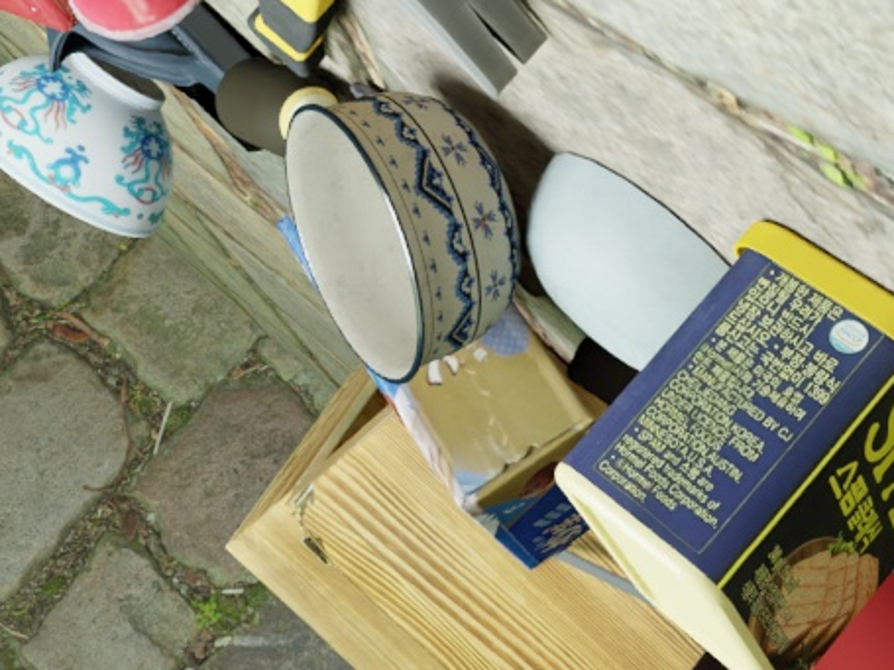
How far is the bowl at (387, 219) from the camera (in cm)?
71.5
